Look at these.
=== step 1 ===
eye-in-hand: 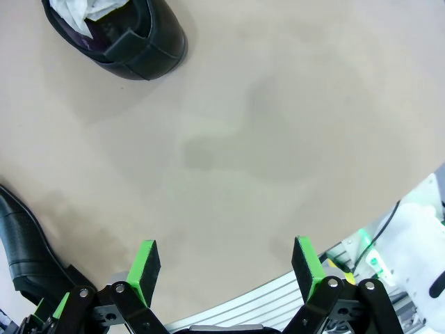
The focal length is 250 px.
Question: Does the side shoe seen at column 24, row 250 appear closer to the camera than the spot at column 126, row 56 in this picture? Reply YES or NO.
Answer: NO

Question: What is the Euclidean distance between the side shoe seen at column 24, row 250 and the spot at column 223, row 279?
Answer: 29.7 cm

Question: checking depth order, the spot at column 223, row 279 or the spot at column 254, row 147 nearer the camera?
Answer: the spot at column 254, row 147

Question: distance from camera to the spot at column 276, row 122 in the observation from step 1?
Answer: 24.5 cm

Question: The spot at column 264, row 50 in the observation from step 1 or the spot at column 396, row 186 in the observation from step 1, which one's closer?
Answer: the spot at column 264, row 50 in the observation from step 1

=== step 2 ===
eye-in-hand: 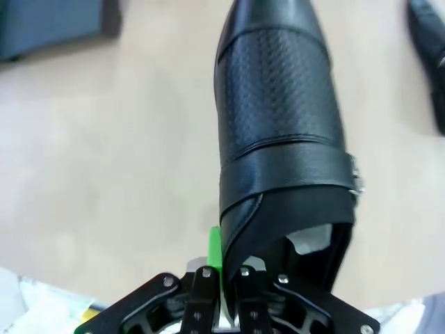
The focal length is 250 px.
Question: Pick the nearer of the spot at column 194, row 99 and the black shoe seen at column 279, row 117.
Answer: the black shoe seen at column 279, row 117

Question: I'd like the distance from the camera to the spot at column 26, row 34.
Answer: 25.1 cm

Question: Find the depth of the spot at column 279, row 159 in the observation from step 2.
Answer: 10.9 cm

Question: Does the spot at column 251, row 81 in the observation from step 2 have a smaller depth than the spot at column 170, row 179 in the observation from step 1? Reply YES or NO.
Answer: YES

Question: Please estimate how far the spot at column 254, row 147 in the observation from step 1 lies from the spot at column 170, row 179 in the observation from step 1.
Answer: 9.8 cm

